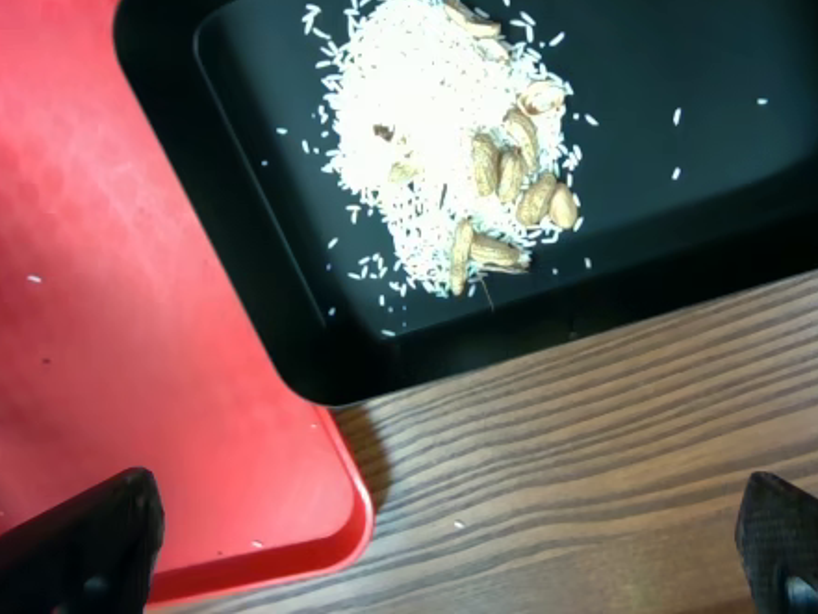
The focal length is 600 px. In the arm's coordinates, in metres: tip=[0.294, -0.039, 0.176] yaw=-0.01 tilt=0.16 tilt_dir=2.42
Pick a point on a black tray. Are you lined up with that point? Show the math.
Black tray: pixel (711, 28)
Spot straight below the gripper: (502, 228)
Offset right in the image ≈ 0.077 m
Offset up in the image ≈ 0.082 m
Image right, in the arm's axes = (cos(yaw), sin(yaw)) = (cos(-0.01), sin(-0.01)) = (1.000, -0.010)
Image up, in the arm's axes = (-sin(yaw), cos(yaw)) = (0.010, 1.000)
Move = offset right × image right + offset up × image up = 0.077 × (1.000, -0.010) + 0.082 × (0.010, 1.000) = (0.078, 0.081) m
Target = tip + move = (0.294, -0.039) + (0.078, 0.081) = (0.372, 0.042) m
Distance to move = √(0.078² + 0.081²) = 0.112 m
Lined up (within 0.02 m)? 0.112 ≥ 0.02, so no
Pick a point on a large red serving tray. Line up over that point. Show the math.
Large red serving tray: pixel (65, 362)
Spot straight below the gripper: (502, 228)
Offset right in the image ≈ -0.240 m
Offset up in the image ≈ -0.088 m
Image right, in the arm's axes = (cos(yaw), sin(yaw)) = (cos(-0.01), sin(-0.01)) = (1.000, -0.010)
Image up, in the arm's axes = (-sin(yaw), cos(yaw)) = (0.010, 1.000)
Move = offset right × image right + offset up × image up = -0.240 × (1.000, -0.010) + (-0.088) × (0.010, 1.000) = (-0.241, -0.086) m
Target = tip + move = (0.294, -0.039) + (-0.241, -0.086) = (0.053, -0.125) m
Distance to move = √((-0.241)² + (-0.086)²) = 0.256 m
Lined up before the move (within 0.02 m)? 0.256 ≥ 0.02, so no
